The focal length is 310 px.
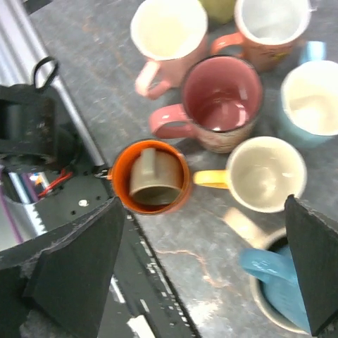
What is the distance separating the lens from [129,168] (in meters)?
0.375

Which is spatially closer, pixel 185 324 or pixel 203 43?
pixel 203 43

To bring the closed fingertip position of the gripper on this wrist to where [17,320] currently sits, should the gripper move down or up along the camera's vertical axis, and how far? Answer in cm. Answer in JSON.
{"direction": "down", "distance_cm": 1.6}

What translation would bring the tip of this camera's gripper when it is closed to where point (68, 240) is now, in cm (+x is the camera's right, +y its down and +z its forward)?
(-4.7, 0.4, -5.3)

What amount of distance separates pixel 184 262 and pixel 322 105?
26.6 cm

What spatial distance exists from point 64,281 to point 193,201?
33.4cm

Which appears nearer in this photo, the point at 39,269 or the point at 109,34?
the point at 39,269

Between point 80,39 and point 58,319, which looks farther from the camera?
point 80,39

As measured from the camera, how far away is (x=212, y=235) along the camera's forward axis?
1.344 ft

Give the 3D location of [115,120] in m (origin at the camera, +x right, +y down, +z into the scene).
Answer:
(-0.076, -0.070, 0.457)

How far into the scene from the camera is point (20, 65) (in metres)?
0.495

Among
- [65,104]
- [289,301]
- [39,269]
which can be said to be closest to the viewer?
[39,269]

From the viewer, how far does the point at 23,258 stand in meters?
0.081

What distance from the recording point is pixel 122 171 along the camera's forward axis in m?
0.368

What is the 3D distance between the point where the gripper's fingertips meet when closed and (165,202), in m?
0.234

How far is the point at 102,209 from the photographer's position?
12.9cm

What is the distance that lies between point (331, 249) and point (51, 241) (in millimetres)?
85

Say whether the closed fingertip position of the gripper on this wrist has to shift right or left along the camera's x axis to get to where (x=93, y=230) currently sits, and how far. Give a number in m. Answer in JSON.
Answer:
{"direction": "left", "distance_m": 0.044}

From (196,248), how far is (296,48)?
320 millimetres

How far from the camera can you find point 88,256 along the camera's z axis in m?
0.110

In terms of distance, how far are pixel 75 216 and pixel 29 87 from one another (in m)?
0.183

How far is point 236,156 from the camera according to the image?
0.316 m

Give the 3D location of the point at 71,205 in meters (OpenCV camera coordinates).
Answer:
(-0.134, 0.051, 0.444)

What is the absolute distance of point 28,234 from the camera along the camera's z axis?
0.455 metres

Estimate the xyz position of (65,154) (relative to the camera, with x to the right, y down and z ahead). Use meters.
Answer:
(-0.134, -0.019, 0.421)

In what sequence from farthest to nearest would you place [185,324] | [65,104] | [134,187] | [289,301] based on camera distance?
[65,104] → [185,324] → [134,187] → [289,301]

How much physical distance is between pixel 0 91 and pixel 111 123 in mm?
166
